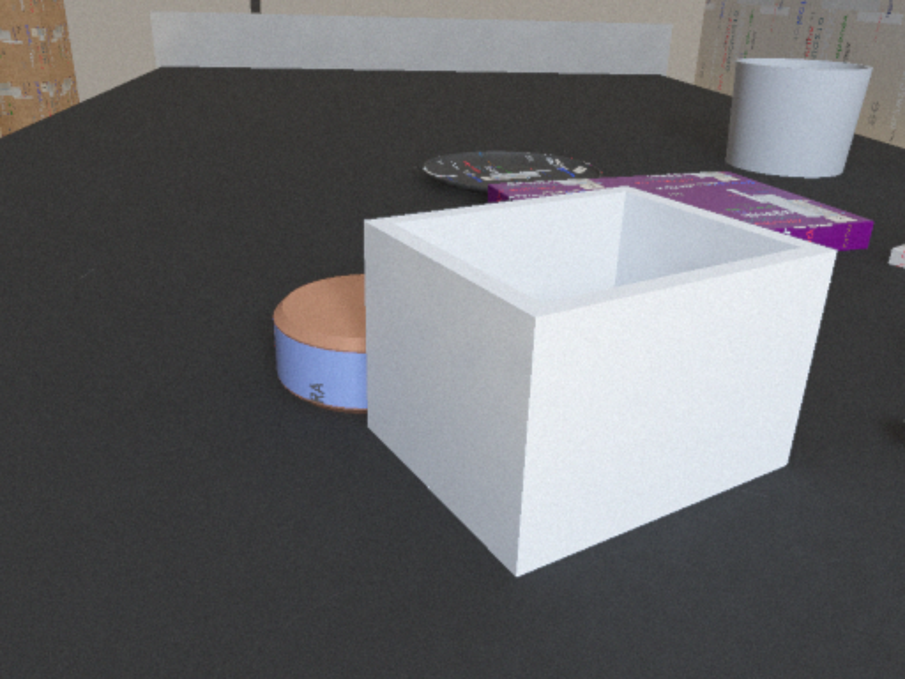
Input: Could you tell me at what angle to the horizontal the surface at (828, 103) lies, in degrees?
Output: 87
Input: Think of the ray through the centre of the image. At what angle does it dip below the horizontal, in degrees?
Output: 24
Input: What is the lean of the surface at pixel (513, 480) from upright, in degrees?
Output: 0
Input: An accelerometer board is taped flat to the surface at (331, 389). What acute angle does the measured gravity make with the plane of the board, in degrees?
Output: 0
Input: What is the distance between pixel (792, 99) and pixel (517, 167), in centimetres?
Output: 27.1
